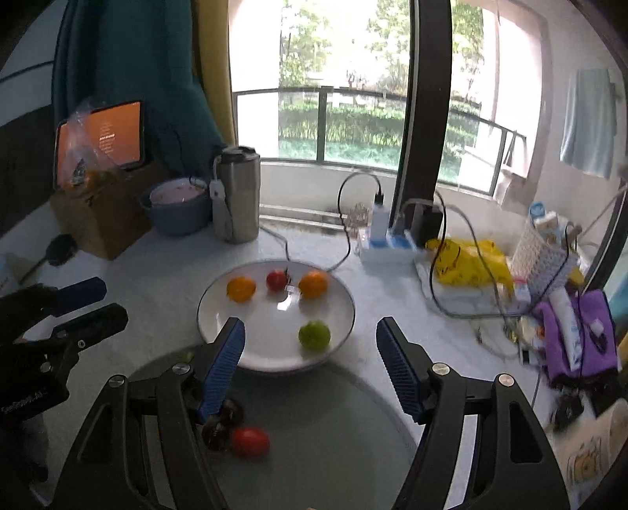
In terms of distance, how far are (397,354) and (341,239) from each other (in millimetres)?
364

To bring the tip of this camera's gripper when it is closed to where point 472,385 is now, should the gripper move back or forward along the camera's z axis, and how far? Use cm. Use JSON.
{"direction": "back", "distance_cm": 6.5}

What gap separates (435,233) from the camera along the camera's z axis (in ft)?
1.169

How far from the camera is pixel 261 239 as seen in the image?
43.8 centimetres

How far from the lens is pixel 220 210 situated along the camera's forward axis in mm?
365

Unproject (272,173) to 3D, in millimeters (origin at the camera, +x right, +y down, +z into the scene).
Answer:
(-304, -673, 1862)

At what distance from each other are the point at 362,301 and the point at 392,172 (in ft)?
5.259

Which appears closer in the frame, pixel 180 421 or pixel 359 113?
pixel 180 421

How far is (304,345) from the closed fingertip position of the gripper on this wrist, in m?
0.115

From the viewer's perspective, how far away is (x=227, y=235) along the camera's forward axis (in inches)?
15.52

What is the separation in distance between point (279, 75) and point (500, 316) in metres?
1.837

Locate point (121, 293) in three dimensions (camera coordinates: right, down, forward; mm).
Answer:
(-293, 57, 289)

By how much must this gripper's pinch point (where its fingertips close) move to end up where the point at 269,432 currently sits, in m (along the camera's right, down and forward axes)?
(-0.036, 0.117, 0.039)

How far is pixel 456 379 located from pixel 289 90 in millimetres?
1986

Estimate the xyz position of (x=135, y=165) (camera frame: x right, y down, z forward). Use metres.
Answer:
(-0.378, -0.198, 0.395)

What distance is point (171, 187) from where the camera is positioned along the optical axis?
0.444m

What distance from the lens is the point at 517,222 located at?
4.680 feet

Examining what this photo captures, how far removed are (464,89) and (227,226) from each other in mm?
2050

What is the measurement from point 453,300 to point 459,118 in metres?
1.869

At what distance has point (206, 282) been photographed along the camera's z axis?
1.086 feet

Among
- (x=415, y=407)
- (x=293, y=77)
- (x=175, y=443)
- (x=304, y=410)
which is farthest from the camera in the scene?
(x=293, y=77)

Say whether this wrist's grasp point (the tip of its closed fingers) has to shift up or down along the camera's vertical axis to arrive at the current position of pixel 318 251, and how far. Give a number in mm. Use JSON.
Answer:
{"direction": "up", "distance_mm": 46}

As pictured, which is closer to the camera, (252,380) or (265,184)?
(252,380)

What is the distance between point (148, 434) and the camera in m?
0.142

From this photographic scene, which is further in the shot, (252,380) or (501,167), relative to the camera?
(501,167)

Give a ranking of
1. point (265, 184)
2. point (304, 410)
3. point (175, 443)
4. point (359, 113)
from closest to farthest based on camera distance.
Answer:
point (175, 443)
point (304, 410)
point (359, 113)
point (265, 184)

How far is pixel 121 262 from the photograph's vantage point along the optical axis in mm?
349
